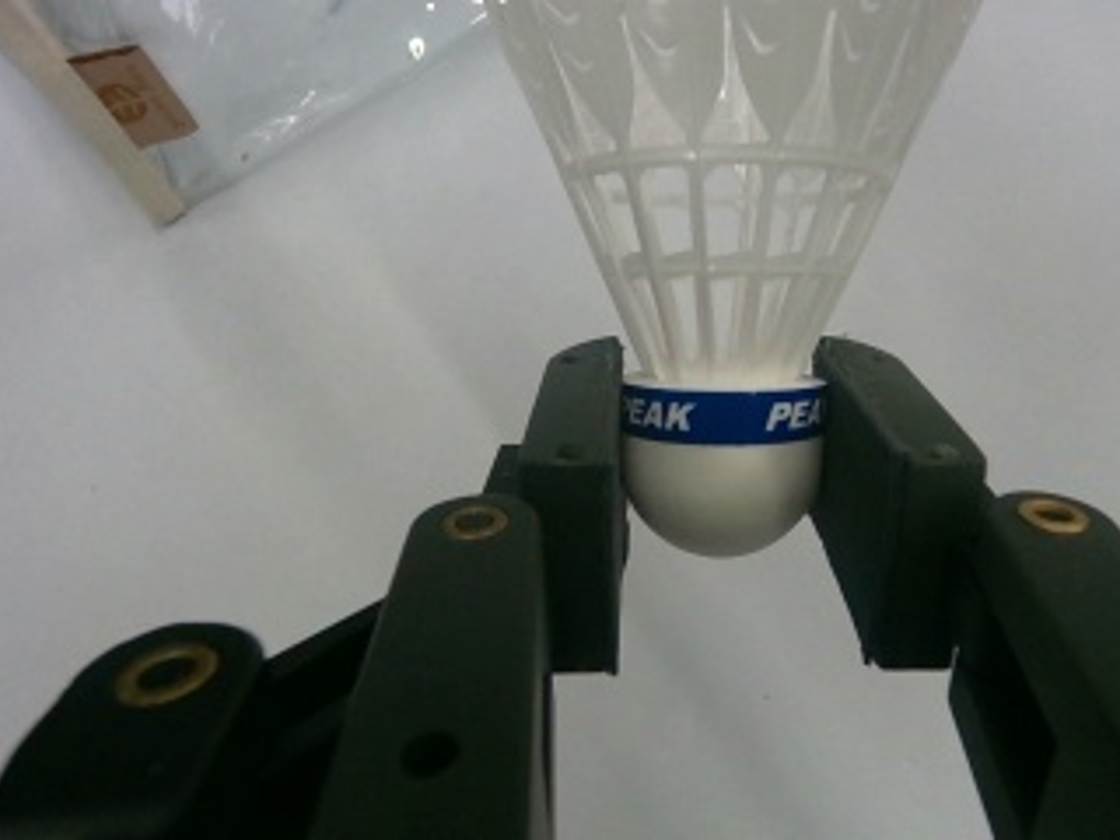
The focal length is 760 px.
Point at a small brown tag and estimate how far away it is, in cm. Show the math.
Position in the image: (131, 92)
Endpoints: (103, 53), (170, 138)
Apparent size = √((170 − 103)² + (138 − 53)²) = 108 px
Physical size ≈ 2.8 cm
Depth = focal length × physical size / apparent size = 760 × 2.8 / 108 = 19.7 cm
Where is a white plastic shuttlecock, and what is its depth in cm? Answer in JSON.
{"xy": [722, 264], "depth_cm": 8.9}
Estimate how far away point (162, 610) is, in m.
0.220
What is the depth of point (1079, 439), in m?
0.219
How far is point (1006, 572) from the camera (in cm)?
7.0
